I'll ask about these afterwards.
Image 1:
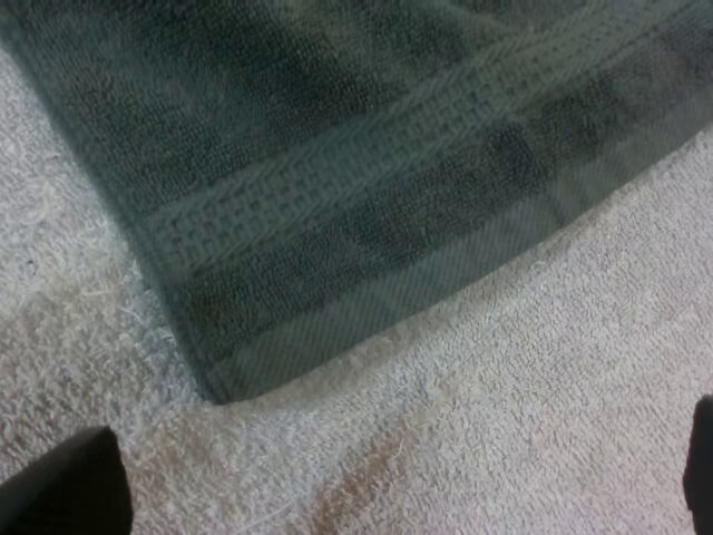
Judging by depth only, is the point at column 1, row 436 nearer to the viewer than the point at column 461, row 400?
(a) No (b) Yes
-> (b)
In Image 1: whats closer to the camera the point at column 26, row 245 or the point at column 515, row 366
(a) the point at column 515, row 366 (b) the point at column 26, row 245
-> (b)
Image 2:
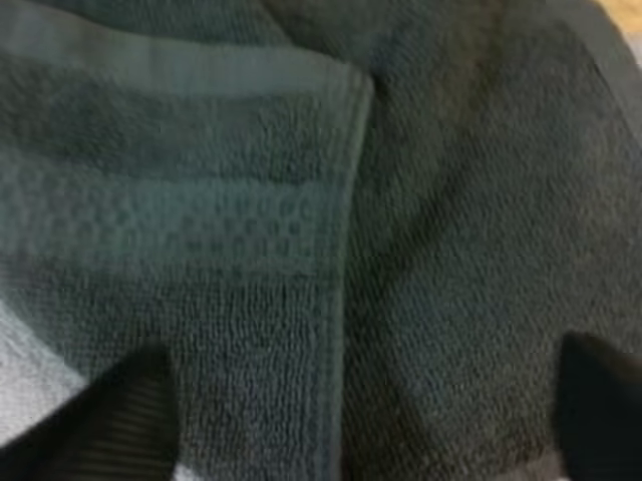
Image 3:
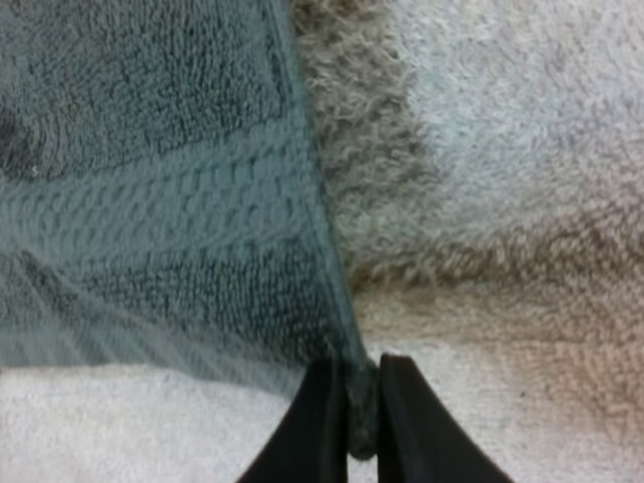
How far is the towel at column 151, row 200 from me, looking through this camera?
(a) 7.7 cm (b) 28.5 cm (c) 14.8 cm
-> (c)
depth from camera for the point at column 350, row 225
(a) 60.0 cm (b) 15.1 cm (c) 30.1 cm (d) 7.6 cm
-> (b)
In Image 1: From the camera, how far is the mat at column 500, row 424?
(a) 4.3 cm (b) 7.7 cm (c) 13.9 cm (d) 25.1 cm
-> (d)
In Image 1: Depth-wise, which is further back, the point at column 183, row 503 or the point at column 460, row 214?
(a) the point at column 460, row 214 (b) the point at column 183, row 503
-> (a)
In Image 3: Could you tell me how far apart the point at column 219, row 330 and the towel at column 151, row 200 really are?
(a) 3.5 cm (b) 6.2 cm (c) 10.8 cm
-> (a)
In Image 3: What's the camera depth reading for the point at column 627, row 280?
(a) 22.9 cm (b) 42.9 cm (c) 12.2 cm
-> (c)
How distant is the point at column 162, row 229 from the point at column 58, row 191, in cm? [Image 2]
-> 2.9 cm
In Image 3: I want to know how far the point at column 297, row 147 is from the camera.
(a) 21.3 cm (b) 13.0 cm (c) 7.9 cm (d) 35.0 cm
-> (b)
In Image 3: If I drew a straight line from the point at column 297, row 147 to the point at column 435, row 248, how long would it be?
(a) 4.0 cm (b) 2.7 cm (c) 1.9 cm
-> (a)
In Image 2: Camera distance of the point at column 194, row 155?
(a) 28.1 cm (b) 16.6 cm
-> (b)
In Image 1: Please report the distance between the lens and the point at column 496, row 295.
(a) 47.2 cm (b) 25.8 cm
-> (b)
